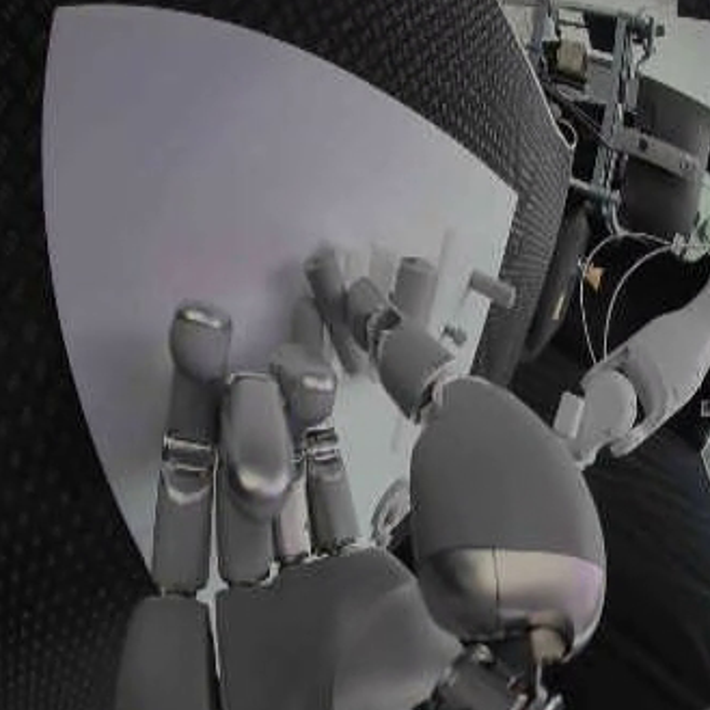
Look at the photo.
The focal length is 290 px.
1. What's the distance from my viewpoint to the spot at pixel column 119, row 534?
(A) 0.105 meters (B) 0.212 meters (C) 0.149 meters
A
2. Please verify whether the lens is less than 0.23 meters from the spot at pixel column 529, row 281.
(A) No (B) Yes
A
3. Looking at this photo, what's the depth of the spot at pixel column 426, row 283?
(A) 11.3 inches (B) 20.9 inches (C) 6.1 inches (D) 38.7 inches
C
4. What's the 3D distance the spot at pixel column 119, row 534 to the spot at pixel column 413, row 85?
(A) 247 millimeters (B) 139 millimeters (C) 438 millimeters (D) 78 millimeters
A
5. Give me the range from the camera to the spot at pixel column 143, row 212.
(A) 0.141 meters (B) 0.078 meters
B
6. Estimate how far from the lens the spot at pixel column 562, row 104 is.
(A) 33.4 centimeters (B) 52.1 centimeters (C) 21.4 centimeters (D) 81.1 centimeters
D
